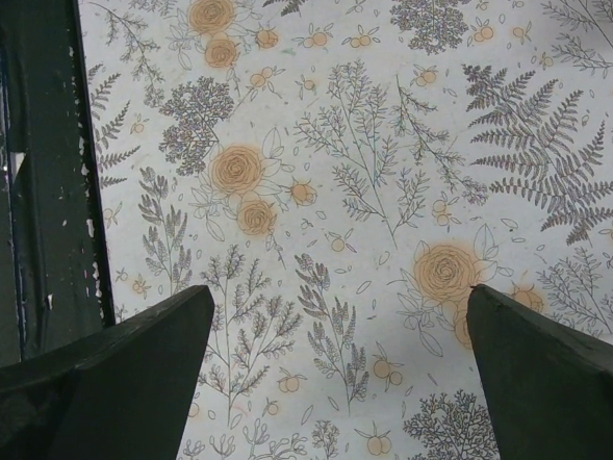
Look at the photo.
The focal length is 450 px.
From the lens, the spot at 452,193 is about 31.8 cm away.
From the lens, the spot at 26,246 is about 35.7 cm away.
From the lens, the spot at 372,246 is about 31.6 cm away.
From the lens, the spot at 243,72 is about 37.2 cm away.
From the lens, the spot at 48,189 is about 36.8 cm away.
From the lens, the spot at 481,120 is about 32.9 cm away.
